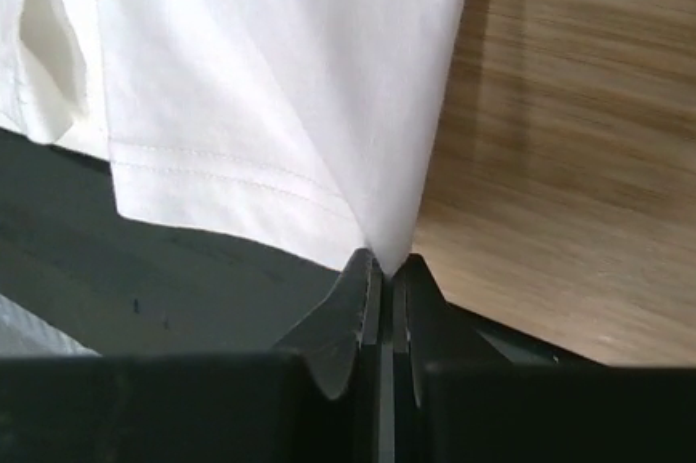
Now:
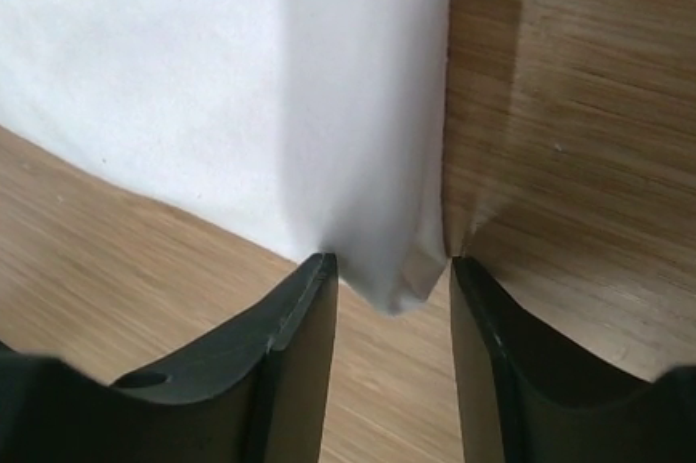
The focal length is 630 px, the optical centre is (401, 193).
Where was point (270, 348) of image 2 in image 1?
on the gripper
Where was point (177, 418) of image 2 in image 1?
on the gripper
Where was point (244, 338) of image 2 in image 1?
on the gripper
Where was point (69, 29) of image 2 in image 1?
out of view
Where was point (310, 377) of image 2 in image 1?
on the gripper
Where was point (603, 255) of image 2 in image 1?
moved
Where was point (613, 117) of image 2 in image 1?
moved
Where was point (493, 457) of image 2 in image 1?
on the gripper
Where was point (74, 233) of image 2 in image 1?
out of view
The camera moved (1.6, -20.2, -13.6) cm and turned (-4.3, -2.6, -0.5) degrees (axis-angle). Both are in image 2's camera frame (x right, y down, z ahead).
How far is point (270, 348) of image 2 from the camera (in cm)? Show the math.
Same point in image 1: it moves with the camera, so can't triangulate
Estimated depth ≈ 8.7 cm
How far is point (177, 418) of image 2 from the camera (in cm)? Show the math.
Same point in image 1: it moves with the camera, so can't triangulate
Estimated depth ≈ 4.5 cm
